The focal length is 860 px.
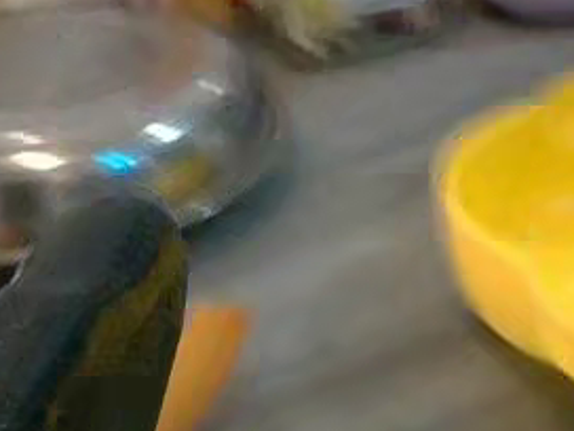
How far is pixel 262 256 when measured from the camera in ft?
1.13

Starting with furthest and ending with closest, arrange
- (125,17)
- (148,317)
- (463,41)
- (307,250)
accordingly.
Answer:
(463,41)
(125,17)
(307,250)
(148,317)

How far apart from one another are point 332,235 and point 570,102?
0.11 m

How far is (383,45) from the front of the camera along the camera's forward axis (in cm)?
48.7

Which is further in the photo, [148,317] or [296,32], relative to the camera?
[296,32]

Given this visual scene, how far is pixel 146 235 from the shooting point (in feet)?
0.30

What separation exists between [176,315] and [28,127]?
25.2 centimetres

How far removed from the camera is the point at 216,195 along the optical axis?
0.35 meters

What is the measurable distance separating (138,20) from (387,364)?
0.21m

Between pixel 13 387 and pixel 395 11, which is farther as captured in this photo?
pixel 395 11

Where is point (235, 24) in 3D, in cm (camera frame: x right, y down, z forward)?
(-2.9, -11.0, 50.5)

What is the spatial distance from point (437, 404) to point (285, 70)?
0.27m

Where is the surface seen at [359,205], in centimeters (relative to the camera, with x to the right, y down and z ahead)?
(3.1, -0.4, 36.3)

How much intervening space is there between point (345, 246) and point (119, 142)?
9.4cm

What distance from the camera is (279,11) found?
0.47m

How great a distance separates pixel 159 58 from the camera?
37.5 cm

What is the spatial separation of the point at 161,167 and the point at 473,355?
13.9cm

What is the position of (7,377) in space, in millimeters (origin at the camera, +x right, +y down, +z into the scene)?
(-21, 12, 67)

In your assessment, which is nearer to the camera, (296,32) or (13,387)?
(13,387)

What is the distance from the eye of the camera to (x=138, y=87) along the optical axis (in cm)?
35.6

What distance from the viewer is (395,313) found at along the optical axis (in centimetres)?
30.1

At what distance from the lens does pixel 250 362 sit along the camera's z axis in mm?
293

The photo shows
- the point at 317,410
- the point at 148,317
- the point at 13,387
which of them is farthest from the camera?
the point at 317,410
